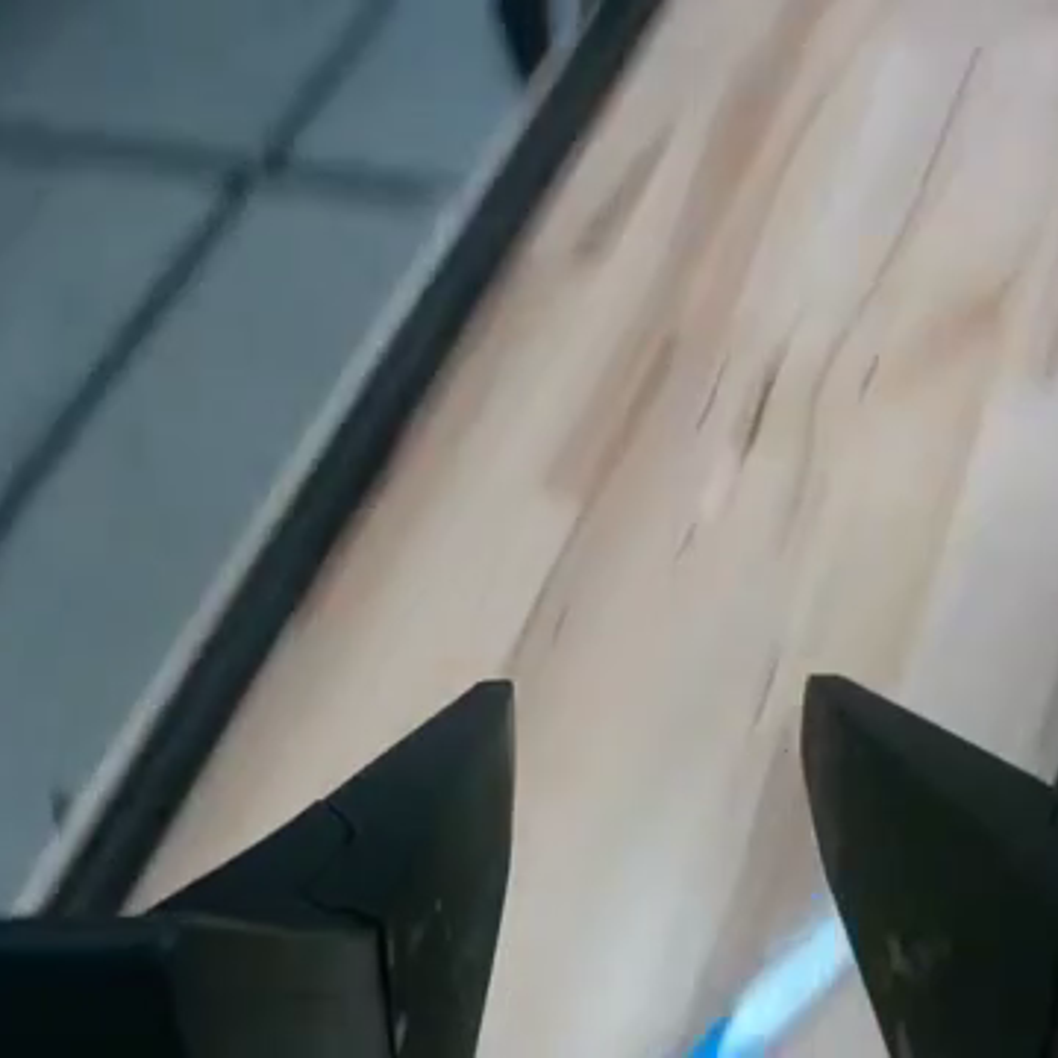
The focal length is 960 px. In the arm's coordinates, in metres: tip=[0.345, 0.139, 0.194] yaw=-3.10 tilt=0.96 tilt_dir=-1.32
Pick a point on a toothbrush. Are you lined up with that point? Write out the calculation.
Toothbrush: at (800, 974)
Where the gripper would land if lowered straight down: (822, 979)
Gap right in the picture ≈ -0.006 m
Gap up in the picture ≈ 0.001 m
Picture right, in the arm's axes = (cos(yaw), sin(yaw)) = (cos(-3.10), sin(-3.10)) = (-0.999, -0.042)
Picture up, in the arm's axes = (-sin(yaw), cos(yaw)) = (0.042, -0.999)
Move = gap right * picture right + gap up * picture up = -0.006 * (-0.999, -0.042) + 0.001 * (0.042, -0.999) = (0.006, -0.001) m
Goal = tip + move = (0.345, 0.139) + (0.006, -0.001) = (0.351, 0.138) m
Distance to move = sqrt(0.006^2 + (-0.001)^2) = 0.006 m
Lined up (within 0.02 m)? 0.006 < 0.02, so yes
